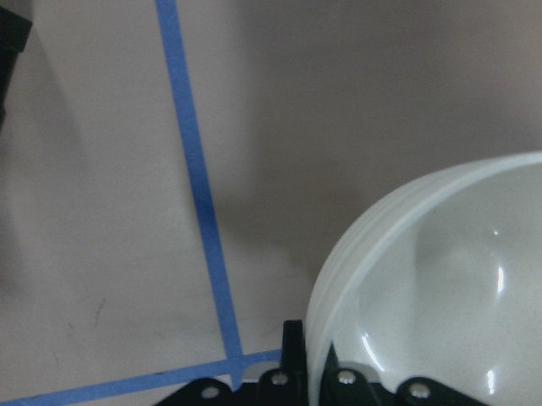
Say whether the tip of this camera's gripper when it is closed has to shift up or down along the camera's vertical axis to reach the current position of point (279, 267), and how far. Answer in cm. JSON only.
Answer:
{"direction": "up", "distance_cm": 2.1}

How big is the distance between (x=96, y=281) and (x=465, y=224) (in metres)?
0.19

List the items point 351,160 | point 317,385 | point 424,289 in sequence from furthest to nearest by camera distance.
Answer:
point 351,160
point 424,289
point 317,385

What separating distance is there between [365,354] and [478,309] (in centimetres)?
5.9

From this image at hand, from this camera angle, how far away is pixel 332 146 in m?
0.21

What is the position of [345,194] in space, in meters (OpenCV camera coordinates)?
(0.040, -0.006, 0.220)

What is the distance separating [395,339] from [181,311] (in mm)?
117

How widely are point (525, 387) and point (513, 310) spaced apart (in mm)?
33

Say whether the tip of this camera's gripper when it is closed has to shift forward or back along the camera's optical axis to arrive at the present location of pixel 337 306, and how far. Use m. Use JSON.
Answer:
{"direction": "back", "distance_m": 0.030}

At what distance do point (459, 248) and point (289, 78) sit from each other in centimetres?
12.0

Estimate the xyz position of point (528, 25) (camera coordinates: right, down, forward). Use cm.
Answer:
(13.8, -9.7, 21.2)

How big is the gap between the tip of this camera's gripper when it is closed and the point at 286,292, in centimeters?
6.8

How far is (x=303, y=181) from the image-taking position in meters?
0.22

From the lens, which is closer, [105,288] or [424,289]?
[424,289]

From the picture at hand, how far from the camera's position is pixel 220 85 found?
205mm

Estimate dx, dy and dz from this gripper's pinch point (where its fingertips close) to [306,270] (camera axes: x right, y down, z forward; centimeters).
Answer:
(0.7, -2.0, 6.6)

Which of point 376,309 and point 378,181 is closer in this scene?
point 376,309

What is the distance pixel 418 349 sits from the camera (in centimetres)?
19.7

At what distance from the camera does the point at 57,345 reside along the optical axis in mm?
223

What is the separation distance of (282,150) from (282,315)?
9.6cm

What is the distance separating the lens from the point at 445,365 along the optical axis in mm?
193

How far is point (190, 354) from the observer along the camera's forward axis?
0.23m

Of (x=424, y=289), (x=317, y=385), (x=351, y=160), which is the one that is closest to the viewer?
(x=317, y=385)

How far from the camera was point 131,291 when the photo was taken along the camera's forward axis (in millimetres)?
221

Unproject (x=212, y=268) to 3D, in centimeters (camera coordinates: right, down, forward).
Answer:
(-3.4, 3.6, 22.2)

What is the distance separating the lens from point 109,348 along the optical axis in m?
0.23

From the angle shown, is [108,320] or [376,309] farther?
[108,320]
